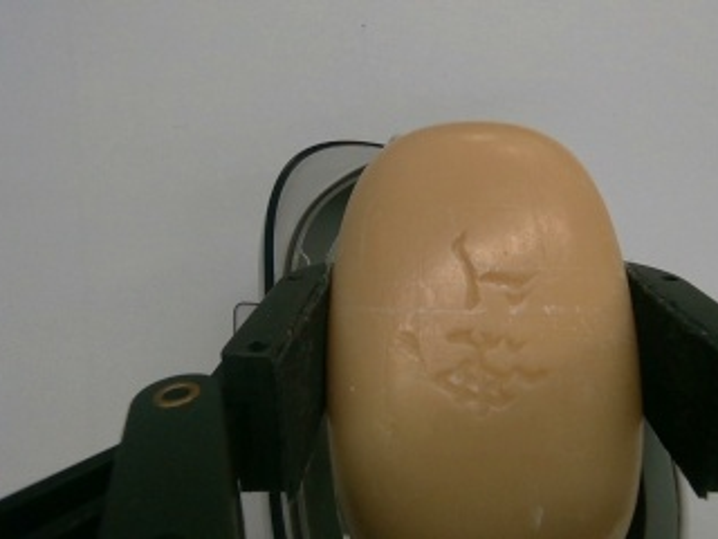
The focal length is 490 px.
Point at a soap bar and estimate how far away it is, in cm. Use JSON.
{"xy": [485, 405], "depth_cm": 7.3}
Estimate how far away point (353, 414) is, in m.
0.08
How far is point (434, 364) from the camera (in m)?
0.07
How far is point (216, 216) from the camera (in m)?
0.18
